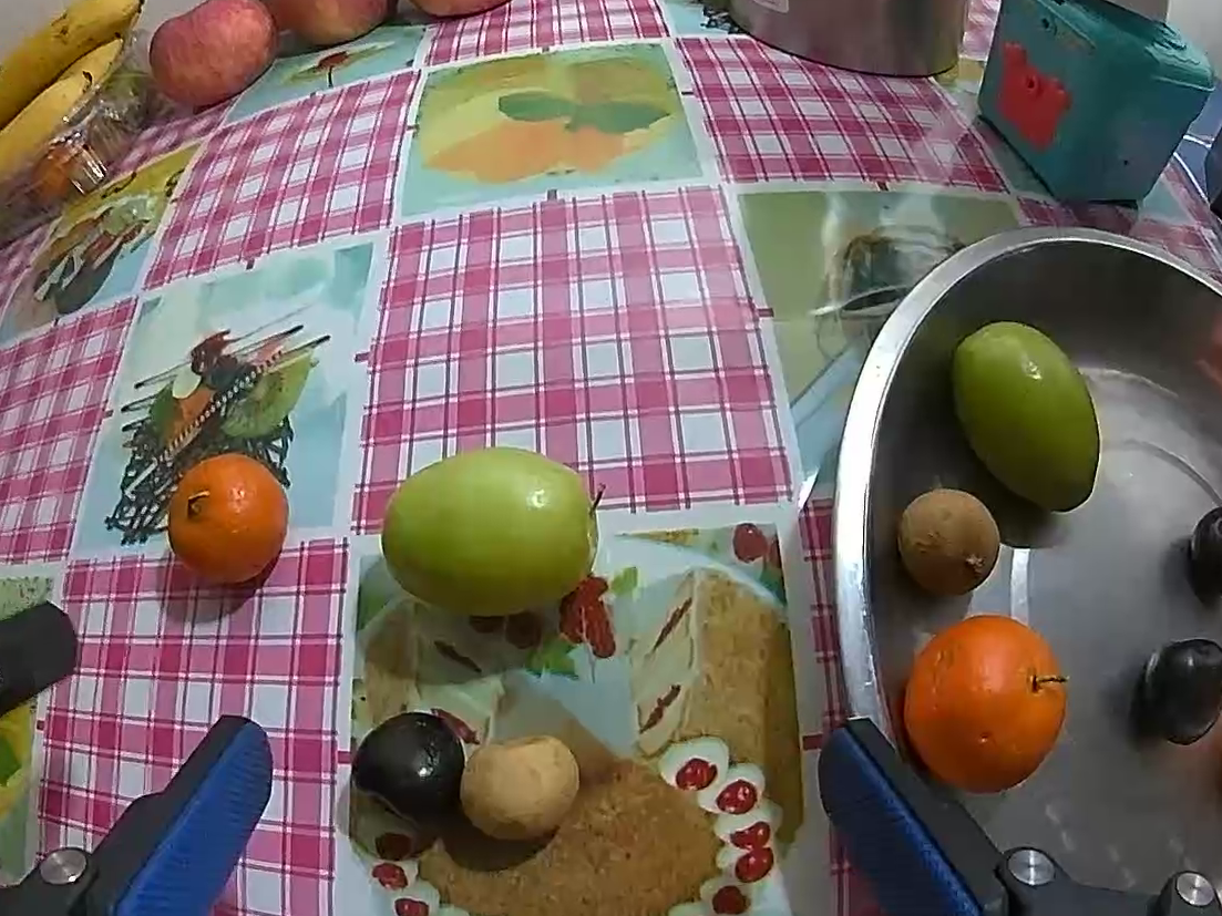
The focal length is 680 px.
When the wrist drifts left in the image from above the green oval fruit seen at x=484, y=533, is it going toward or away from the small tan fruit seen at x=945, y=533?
Away from.

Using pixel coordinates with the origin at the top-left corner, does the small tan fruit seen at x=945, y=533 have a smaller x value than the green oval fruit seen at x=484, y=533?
No.

